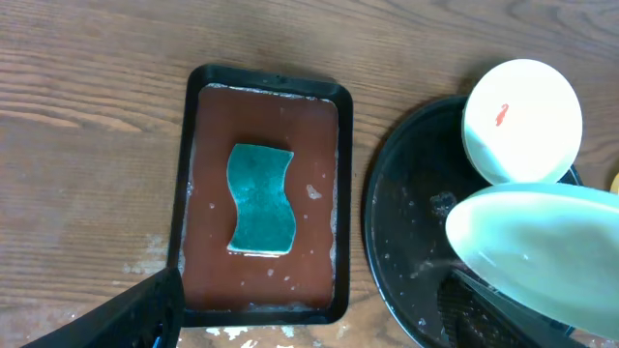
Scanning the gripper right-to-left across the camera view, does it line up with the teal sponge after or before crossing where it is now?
after

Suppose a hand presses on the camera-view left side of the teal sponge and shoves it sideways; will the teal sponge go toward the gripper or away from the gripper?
toward the gripper

